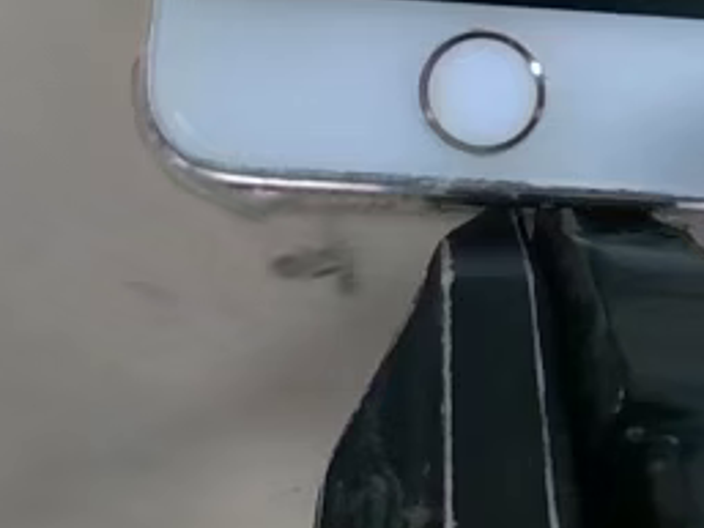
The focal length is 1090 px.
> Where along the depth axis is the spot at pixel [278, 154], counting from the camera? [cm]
9.6 cm
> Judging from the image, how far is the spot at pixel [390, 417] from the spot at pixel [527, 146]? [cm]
3.3 cm
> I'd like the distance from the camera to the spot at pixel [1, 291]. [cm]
10.1 cm
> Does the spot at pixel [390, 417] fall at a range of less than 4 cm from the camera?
Nope
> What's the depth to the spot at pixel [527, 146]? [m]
0.092 m
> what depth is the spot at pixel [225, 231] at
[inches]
3.9 in
